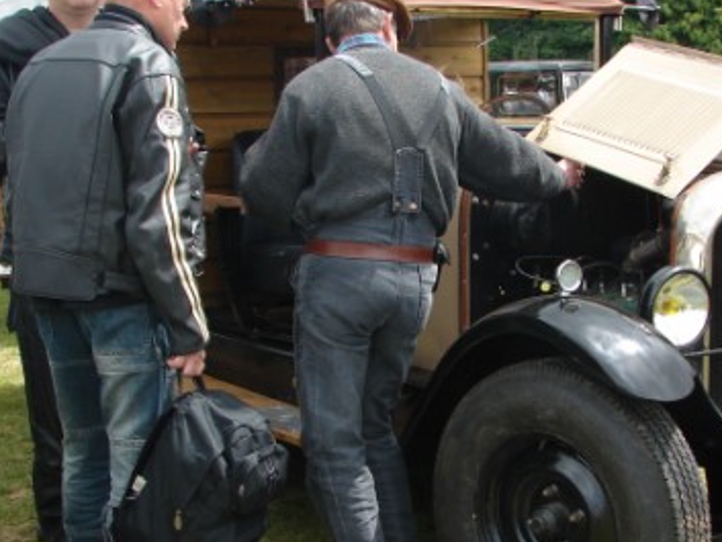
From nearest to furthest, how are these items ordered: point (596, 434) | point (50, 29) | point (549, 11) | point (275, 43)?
point (596, 434), point (50, 29), point (549, 11), point (275, 43)

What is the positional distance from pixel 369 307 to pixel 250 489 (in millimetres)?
613

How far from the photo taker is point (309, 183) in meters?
3.45

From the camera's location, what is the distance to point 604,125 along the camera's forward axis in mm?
3803

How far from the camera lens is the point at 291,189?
3.42m

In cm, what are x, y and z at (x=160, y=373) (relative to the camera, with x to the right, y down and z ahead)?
(-54, 28, 325)

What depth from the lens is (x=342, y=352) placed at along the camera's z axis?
3353 mm

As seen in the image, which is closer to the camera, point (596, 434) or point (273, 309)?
point (596, 434)

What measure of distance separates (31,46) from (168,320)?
4.23 ft

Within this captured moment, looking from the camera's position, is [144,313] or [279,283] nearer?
[144,313]

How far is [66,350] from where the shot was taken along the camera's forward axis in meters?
3.28

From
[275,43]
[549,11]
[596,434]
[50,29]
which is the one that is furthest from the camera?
[275,43]

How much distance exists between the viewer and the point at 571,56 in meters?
7.66

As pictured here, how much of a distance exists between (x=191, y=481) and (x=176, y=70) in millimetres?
1080

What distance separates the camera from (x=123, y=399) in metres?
3.21

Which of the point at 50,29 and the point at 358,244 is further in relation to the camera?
the point at 50,29

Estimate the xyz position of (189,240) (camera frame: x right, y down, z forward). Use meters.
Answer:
(-0.46, -0.08, 3.26)

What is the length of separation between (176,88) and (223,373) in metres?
2.37

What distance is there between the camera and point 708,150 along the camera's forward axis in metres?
3.52

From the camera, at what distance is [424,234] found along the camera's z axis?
3390 millimetres

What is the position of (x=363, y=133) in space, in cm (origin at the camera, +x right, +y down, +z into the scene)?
(1, -37, 329)

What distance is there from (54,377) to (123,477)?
34 centimetres

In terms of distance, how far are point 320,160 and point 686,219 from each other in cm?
112
